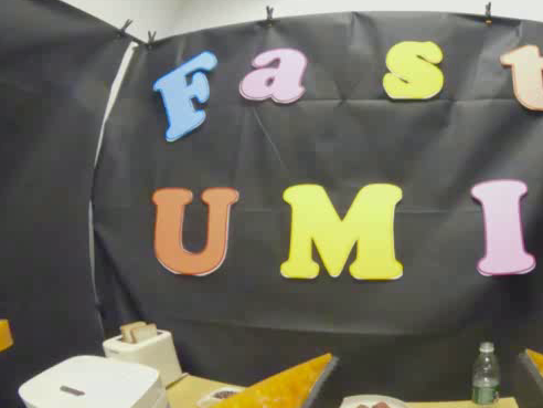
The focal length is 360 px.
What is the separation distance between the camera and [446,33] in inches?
39.68

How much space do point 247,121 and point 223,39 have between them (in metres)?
0.43

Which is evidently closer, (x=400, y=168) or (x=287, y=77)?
(x=400, y=168)

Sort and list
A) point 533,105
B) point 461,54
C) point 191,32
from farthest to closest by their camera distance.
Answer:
point 191,32
point 461,54
point 533,105

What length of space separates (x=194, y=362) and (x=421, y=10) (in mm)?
1611

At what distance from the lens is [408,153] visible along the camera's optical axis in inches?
37.93

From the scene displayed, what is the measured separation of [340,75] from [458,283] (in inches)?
32.78

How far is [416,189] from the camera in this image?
927 mm

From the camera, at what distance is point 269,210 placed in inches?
41.74

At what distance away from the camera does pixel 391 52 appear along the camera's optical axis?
1053 mm

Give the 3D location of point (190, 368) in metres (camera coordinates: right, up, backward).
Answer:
(-0.317, -0.565, -1.009)

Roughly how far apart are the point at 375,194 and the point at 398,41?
63.5cm

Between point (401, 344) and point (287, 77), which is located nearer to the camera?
point (401, 344)

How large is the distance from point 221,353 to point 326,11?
142.6 cm

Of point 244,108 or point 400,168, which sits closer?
point 400,168

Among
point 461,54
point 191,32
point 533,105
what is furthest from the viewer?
point 191,32

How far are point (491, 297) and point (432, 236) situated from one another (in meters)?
0.26

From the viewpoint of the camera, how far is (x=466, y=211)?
0.85 meters

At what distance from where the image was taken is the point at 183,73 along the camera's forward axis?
1206 mm

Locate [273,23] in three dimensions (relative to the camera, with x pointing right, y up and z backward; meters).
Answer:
(-0.069, 0.768, -1.206)

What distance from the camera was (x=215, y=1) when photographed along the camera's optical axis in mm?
1606

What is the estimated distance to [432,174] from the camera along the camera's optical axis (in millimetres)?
919

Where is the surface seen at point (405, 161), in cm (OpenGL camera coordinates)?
(38.4, 14.2, -96.1)
